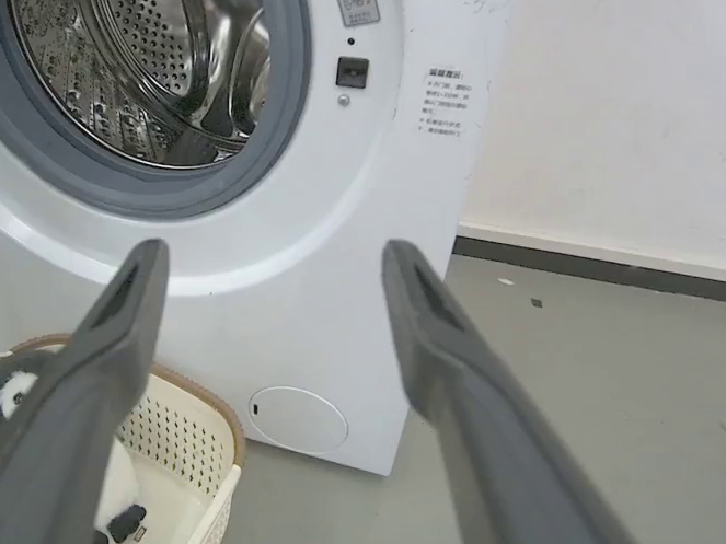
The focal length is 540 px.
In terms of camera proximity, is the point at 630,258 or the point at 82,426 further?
the point at 630,258

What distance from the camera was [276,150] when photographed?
43.7cm

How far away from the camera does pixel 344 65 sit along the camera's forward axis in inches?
15.31

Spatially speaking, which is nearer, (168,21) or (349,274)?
(349,274)

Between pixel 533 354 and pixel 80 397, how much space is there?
0.88 meters

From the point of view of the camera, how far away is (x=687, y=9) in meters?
0.77

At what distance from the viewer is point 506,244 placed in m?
1.03

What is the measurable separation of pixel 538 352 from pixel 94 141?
0.71m

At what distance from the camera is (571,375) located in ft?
2.85

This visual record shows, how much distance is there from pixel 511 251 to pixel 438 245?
62.0 centimetres

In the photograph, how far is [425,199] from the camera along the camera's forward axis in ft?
1.40

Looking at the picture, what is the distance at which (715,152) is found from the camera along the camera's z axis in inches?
35.21

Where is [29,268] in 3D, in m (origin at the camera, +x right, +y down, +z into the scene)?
(-0.367, -0.001, 0.542)

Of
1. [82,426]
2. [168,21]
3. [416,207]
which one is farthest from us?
[168,21]

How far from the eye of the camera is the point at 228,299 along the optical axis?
522 millimetres

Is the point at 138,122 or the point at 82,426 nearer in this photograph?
the point at 82,426

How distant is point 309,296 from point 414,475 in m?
0.32

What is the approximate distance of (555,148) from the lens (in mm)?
911

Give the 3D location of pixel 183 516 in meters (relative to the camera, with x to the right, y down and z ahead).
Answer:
(-0.201, 0.275, 0.600)

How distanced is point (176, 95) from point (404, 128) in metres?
0.55

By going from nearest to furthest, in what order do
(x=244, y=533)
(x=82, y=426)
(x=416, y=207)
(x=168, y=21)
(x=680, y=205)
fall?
(x=82, y=426)
(x=416, y=207)
(x=244, y=533)
(x=168, y=21)
(x=680, y=205)

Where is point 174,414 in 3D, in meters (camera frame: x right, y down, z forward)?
(-0.208, 0.159, 0.584)

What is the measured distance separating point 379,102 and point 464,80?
0.06 metres
